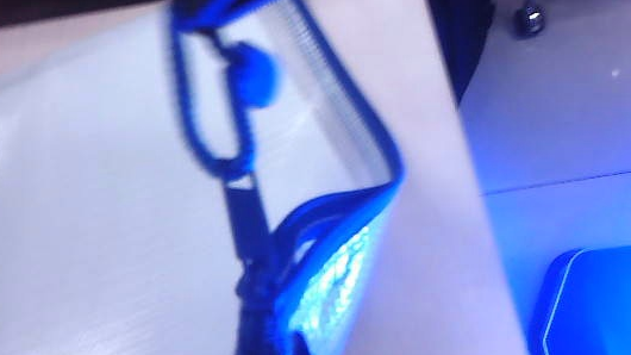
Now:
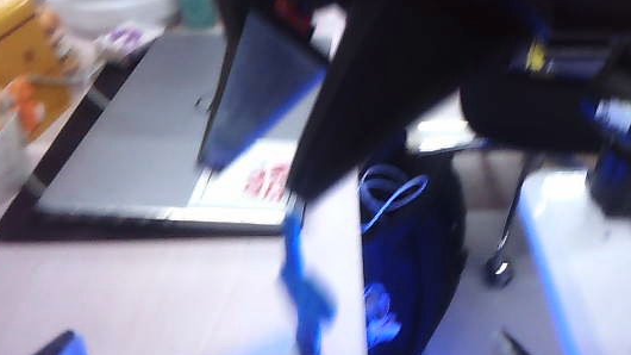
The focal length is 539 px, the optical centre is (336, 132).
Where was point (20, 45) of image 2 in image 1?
out of view
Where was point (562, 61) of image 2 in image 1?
out of view
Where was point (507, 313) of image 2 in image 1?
[542, 62]
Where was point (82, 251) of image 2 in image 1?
[41, 31]
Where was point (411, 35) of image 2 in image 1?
out of view
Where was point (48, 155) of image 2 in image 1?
out of view
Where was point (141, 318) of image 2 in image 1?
[141, 99]
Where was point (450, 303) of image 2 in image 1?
[480, 61]
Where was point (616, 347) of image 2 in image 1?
out of view
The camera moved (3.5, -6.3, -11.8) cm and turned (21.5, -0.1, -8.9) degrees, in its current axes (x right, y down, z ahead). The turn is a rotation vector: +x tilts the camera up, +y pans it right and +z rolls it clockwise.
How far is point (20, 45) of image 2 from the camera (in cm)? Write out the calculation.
Same point in image 1: out of view, so can't triangulate
Estimated depth ~ 54.2 cm
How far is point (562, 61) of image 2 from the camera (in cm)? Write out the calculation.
Same point in image 1: out of view, so can't triangulate
Estimated depth ~ 104.9 cm
